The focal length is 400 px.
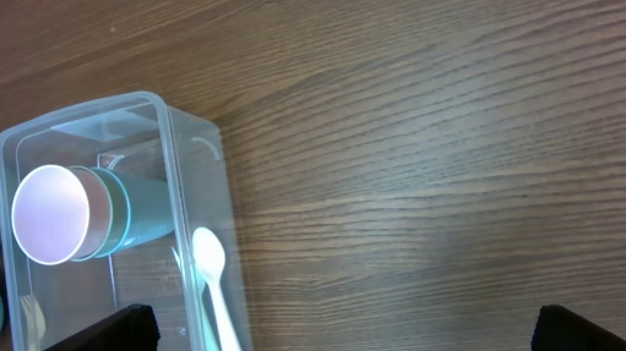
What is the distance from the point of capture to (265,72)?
1.292ft

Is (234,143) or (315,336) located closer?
(315,336)

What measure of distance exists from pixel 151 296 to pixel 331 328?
0.664 ft

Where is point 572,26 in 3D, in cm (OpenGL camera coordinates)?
(20.6, 11.9, -30.2)

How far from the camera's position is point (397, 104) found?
348 millimetres

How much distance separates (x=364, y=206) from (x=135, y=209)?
0.646 feet

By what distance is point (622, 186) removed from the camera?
286mm

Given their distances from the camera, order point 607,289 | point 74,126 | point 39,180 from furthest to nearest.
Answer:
point 74,126 → point 39,180 → point 607,289

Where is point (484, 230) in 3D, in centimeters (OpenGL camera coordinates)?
(14.2, -4.6, -32.0)

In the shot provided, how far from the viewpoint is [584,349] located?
0.07 meters

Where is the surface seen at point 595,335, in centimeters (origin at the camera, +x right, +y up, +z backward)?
(5.3, -3.0, -7.0)

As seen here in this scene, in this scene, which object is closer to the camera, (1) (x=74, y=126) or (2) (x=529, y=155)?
(2) (x=529, y=155)

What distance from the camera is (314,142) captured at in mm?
374

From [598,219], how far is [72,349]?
0.34 metres

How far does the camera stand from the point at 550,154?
30.4 centimetres

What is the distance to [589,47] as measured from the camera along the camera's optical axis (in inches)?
11.71

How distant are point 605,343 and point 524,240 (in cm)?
27.0

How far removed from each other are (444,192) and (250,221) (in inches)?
7.32

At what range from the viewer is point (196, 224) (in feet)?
1.36

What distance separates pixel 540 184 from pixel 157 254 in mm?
378

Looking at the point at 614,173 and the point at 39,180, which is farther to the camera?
the point at 39,180

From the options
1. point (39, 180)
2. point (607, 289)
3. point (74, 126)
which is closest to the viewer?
point (607, 289)

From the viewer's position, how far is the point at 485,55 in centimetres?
32.4
